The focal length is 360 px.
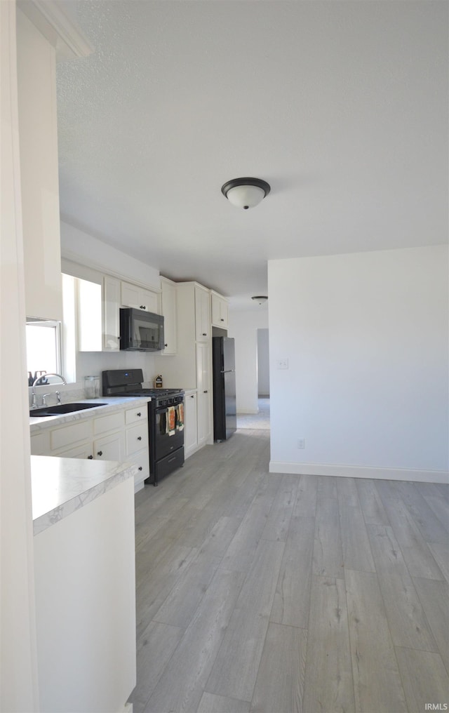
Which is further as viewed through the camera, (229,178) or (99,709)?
(229,178)

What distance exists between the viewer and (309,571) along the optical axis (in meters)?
2.19

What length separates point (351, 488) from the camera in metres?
3.55

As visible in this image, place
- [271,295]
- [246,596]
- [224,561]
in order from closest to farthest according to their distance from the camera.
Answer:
[246,596] → [224,561] → [271,295]

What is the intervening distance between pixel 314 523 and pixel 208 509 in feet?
2.89

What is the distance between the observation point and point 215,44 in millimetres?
1239

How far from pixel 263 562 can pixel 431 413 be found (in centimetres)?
242

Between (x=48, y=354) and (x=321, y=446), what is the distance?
2890 millimetres

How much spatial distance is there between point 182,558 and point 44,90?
2433mm

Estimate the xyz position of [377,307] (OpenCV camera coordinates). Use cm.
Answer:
(159, -52, 380)

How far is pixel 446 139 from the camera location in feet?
5.89

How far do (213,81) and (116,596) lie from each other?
1906 mm

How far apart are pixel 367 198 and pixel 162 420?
8.95 ft

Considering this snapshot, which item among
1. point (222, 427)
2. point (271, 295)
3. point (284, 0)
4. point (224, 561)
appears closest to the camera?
point (284, 0)

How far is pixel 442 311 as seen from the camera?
3.65 m

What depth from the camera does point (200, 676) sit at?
1478 millimetres

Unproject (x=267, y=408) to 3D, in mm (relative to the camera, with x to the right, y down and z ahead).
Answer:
(1065, 1290, 8992)

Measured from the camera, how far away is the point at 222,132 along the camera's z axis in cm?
172

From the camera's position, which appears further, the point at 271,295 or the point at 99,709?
the point at 271,295

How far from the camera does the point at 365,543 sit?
2.50 m

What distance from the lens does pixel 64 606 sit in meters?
1.00

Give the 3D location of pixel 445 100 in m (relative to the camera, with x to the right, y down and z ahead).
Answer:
(0.92, -1.07, 1.53)

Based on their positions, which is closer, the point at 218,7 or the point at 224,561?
the point at 218,7
